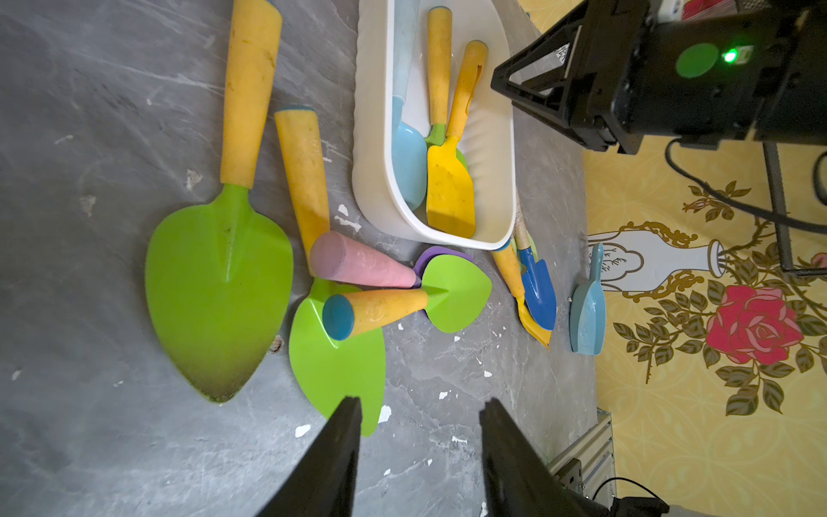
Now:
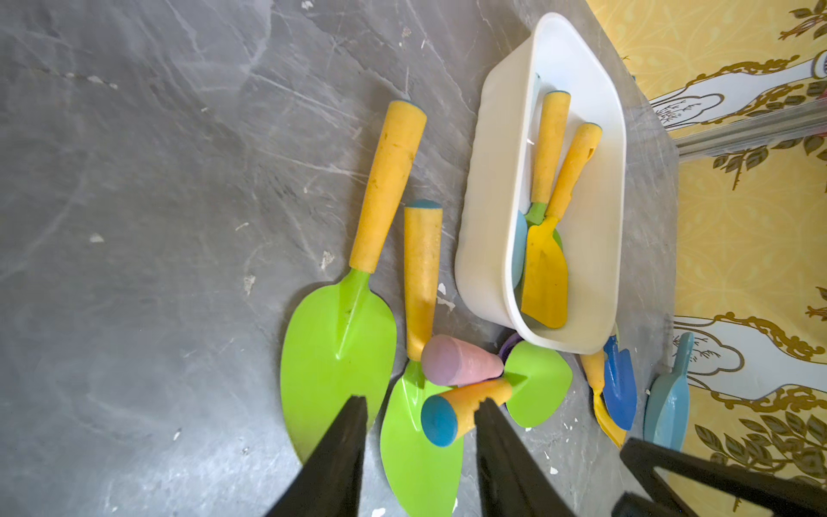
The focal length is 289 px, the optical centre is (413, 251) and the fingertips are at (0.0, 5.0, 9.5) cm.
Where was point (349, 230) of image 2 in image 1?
[217, 147]
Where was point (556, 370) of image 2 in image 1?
[475, 280]
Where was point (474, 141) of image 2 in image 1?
[356, 59]
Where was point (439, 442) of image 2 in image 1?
[338, 335]
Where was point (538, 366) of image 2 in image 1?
[456, 278]
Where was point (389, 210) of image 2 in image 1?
[254, 117]
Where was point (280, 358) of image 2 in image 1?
[144, 283]
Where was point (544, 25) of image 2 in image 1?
out of view
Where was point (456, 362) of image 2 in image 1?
[340, 251]
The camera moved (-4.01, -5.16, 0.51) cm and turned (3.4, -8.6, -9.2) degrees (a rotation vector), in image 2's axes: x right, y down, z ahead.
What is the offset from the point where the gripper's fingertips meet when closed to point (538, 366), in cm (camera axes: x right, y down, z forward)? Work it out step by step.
Same point in image 1: (456, 278)
Lens distortion: small, but non-square pixels can throw off triangulation
Depth ≈ 28.9 cm
Right of the camera ≈ 12.5 cm
Down from the camera ≈ 10.8 cm
From the fingertips = (right, down, depth) − fingertips = (12.5, 10.8, 28.9) − (0.0, 5.0, 9.5) = (12.5, 5.8, 19.4) cm
Would closing now pinch that exact spot? no
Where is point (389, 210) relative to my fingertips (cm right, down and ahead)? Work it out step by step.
Same point in image 1: (254, 117)
Lens distortion: small
Without the rotation = (254, 117) rotated by (-3.4, 8.6, 9.2) degrees = (329, 126)
Disparity in y = 126 − 210 = -84 px
Pixels from centre = 126 − 251 = -125 px
Depth = (focal length × move down − pixels from centre × move ahead) / disparity = (289 × (-5.16) − (-125) × 0.51) / (-84) = (-1491.24 − (-63.75)) / (-84) = -1427.49 / (-84) = 17.0 cm
Right of the camera ≈ -1.4 cm
Down from the camera ≈ -2.2 cm
From the fingertips = (right, down, depth) − fingertips = (-1.4, -2.2, 17.0) − (0.0, 5.0, 9.5) = (-1.4, -7.2, 7.5) cm
Would closing now pinch that exact spot? no
